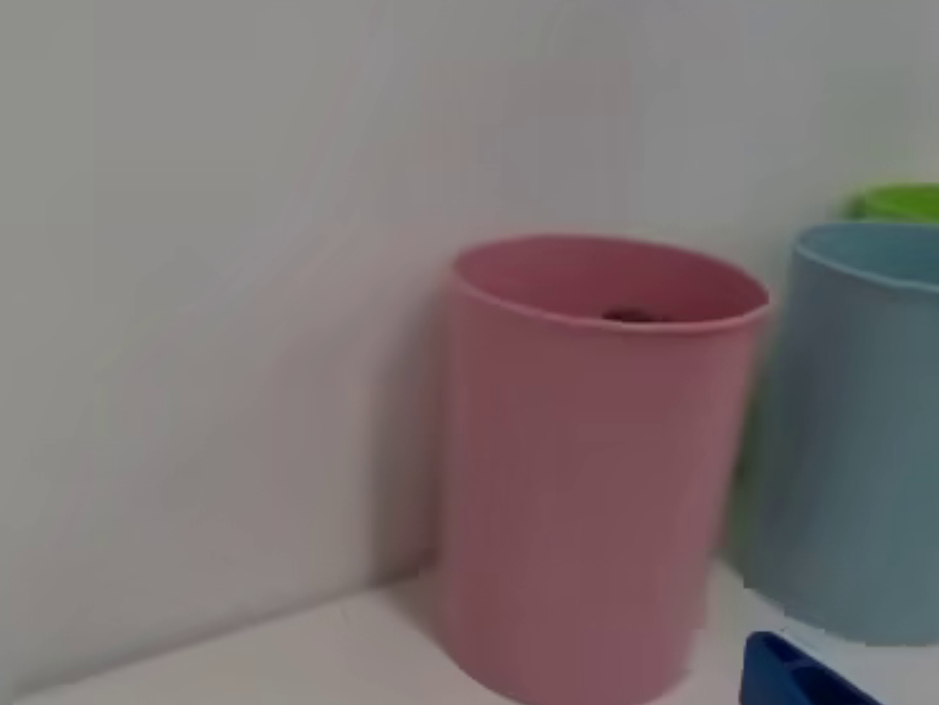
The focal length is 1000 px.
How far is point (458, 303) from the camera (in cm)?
49.1
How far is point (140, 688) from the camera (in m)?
0.538
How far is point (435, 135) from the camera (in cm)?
54.4
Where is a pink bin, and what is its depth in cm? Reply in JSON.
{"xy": [592, 432], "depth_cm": 46.5}
